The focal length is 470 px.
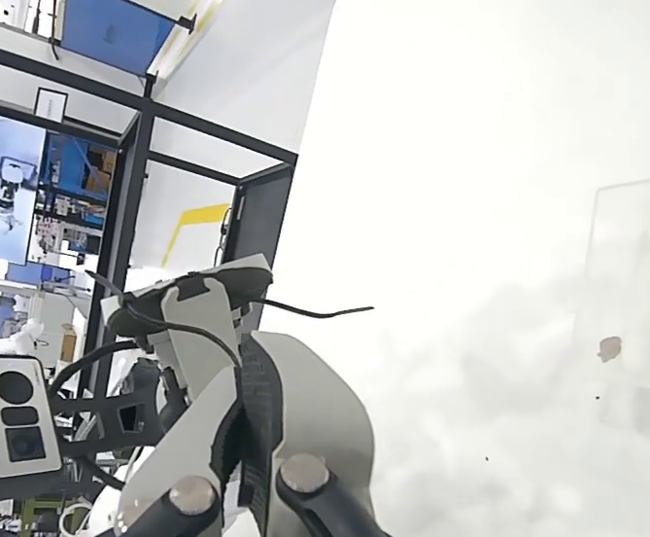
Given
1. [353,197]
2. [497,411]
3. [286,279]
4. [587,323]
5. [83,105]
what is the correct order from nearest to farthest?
[587,323] < [497,411] < [353,197] < [286,279] < [83,105]

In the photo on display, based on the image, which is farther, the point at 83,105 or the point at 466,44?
the point at 83,105

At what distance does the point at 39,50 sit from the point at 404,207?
4042 mm

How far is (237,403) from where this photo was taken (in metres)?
0.105

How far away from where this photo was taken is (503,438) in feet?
0.987

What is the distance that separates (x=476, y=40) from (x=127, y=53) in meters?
4.097

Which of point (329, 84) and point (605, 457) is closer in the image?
point (605, 457)

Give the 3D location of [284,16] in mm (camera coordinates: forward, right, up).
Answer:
(2325, -199, 1181)

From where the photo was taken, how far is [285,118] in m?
2.024

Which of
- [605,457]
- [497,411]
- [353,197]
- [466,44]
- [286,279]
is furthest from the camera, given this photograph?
[286,279]

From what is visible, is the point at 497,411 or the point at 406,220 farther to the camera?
the point at 406,220

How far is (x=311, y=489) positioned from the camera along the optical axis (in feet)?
0.247

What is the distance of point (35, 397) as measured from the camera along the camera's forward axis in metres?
0.213

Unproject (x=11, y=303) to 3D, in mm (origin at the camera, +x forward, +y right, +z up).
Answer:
(3211, -2331, -242)

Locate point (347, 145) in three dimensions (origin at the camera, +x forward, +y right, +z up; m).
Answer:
(0.531, 0.022, 0.130)

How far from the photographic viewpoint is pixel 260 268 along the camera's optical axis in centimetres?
16.4

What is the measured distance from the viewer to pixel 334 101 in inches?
22.62

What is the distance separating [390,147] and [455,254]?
0.147 m

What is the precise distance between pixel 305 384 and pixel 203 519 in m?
0.034

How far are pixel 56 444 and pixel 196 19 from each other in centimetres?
399.5

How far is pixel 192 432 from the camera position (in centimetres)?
9.4

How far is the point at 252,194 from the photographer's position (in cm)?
118.5

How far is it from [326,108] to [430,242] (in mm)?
269
